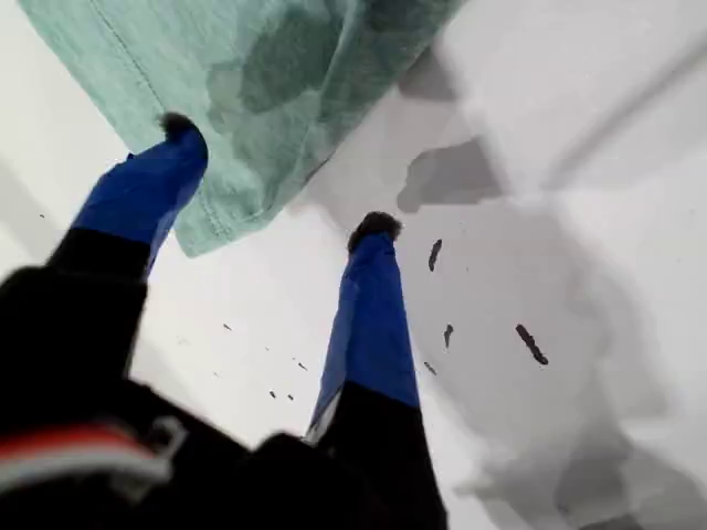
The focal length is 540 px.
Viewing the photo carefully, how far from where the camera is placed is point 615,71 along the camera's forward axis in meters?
0.121

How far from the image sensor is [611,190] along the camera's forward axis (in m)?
0.135

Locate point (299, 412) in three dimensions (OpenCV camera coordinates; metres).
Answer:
(-0.023, 0.066, 0.244)

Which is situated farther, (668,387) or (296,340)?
(296,340)

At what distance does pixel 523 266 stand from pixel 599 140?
41mm

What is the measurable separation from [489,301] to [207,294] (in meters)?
0.115

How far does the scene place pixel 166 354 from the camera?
25.9cm

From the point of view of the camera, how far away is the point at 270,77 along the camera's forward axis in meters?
0.146

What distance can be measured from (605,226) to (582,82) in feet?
0.122

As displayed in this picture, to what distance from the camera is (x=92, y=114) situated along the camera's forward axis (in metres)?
0.188

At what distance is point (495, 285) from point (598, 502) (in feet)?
0.323

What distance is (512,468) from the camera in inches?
8.14

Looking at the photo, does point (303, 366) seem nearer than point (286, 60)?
No

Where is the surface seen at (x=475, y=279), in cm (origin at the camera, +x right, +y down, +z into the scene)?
(3.8, 0.4, 16.5)

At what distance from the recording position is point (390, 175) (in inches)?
6.21

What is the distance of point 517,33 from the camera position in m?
0.124

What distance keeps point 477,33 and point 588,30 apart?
0.024m

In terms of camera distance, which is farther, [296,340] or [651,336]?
[296,340]

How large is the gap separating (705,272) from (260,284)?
0.141 metres

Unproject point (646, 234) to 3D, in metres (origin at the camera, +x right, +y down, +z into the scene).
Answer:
(0.074, -0.008, 0.137)

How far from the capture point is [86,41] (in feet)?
0.558
